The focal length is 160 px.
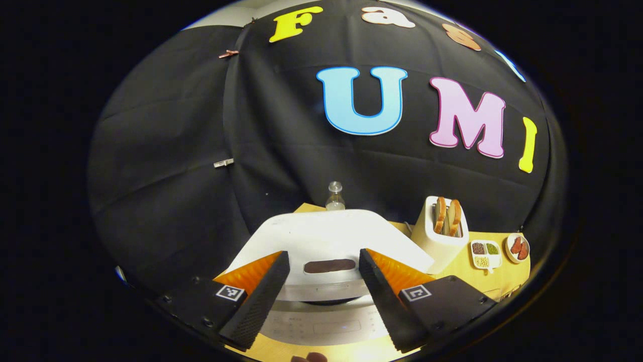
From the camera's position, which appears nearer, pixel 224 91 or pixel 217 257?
pixel 224 91

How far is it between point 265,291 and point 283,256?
5.5cm

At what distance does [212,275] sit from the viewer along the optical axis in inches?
25.72

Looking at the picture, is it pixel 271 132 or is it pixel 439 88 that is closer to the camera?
pixel 439 88

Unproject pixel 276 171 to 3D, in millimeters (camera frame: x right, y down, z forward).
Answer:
(-217, -66, 741)

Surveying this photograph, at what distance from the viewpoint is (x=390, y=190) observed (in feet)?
1.921

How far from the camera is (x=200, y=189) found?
61.2 cm

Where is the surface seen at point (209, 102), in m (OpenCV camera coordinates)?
(-0.537, -0.440, 0.534)

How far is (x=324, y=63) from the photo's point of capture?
44.3 cm

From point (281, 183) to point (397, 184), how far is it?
52.2cm

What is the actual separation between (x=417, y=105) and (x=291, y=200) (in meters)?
0.723

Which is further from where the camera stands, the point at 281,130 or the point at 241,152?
the point at 241,152

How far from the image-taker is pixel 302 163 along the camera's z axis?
0.665 m

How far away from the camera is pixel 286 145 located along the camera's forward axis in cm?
65.1

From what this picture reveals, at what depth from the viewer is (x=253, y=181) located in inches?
31.12

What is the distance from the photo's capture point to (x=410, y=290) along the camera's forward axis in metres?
0.062

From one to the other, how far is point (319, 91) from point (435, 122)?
17.10 inches
